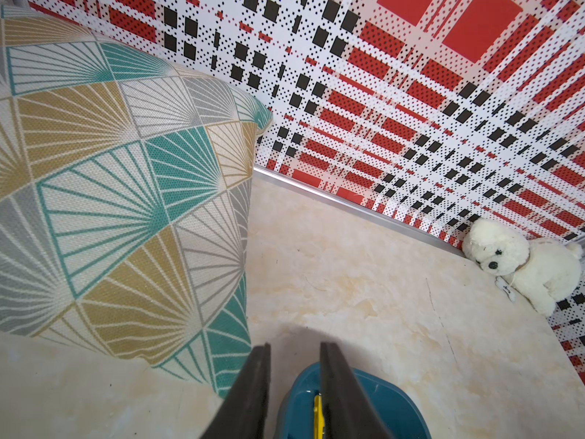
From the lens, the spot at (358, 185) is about 58.6 cm away.
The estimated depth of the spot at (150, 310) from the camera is 17.2 cm.
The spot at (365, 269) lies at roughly 46.4 cm from the camera.
